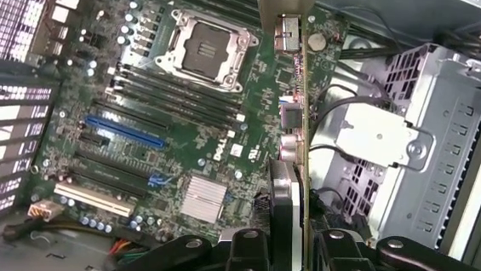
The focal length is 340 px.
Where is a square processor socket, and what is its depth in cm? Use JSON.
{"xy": [205, 54], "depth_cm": 37.5}
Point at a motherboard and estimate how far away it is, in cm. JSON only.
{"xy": [159, 142], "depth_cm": 37.3}
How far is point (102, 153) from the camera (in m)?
0.377
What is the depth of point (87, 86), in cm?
37.5
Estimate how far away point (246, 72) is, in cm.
37.9
